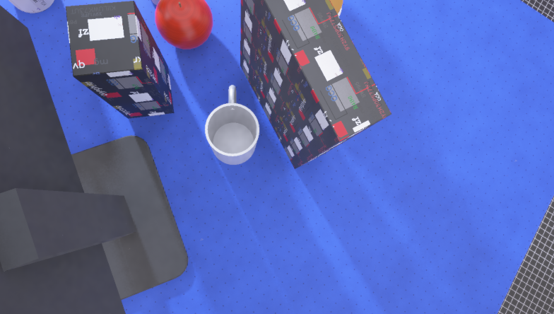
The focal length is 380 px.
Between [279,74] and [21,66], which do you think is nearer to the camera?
[279,74]

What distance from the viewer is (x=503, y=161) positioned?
24.71 inches

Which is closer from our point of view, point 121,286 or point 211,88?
point 121,286

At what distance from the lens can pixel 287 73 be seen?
37.6cm

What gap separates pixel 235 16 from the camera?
24.10 inches

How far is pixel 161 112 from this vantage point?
0.571 m

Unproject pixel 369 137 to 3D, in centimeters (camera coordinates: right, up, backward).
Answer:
(14.9, 3.1, -61.0)

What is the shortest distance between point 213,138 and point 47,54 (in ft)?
0.907

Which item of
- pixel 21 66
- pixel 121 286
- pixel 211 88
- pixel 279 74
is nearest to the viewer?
pixel 279 74

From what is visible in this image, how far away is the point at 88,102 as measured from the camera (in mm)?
573

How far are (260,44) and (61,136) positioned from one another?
0.902ft

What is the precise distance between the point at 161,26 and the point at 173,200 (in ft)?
0.819

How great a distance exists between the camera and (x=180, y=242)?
1.810 ft

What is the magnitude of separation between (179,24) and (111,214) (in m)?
0.269

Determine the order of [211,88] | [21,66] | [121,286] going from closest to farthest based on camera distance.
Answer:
[21,66], [121,286], [211,88]

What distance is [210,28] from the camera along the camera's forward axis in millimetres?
559

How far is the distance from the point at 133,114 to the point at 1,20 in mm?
182

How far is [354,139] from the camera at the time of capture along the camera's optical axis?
0.607m

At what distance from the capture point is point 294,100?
399mm

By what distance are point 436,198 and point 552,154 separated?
0.735 ft

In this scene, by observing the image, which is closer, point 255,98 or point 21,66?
point 21,66

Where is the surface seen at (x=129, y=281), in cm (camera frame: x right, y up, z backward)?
(-20.8, -17.6, -53.9)

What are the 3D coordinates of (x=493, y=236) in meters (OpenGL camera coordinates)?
(0.352, -0.129, -0.610)
